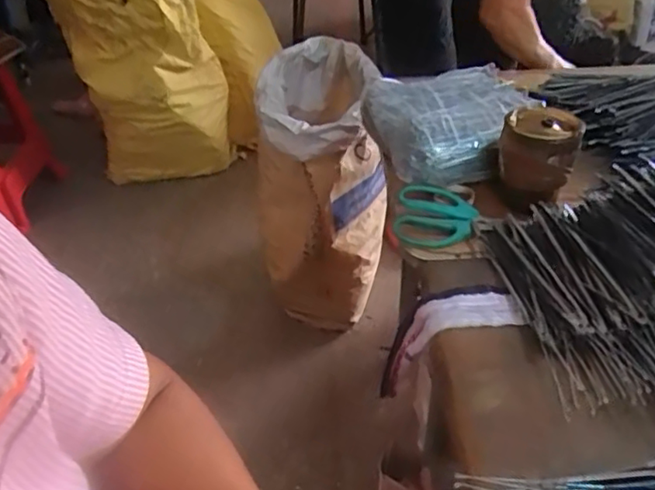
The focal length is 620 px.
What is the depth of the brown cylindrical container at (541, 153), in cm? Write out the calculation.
Edge pixels: (541, 106), (541, 200)
Actual size ~ 10.8 cm
Size in the image = 200 - 106 = 94 px
Depth = focal length * actual size / size in the image = 620 * 10.8 / 94 = 71.2 cm
